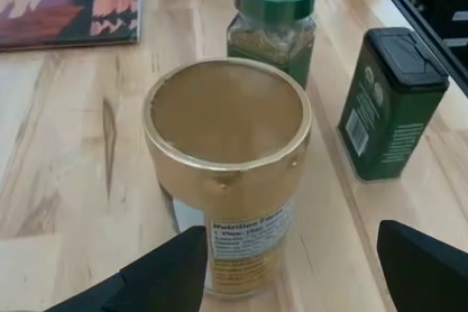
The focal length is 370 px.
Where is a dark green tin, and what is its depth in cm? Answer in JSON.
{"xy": [391, 101], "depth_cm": 20.1}
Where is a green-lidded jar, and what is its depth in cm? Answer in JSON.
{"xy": [274, 18], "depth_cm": 19.1}
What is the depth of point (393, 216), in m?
0.234
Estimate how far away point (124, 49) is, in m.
0.331
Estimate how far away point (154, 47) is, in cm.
33.5
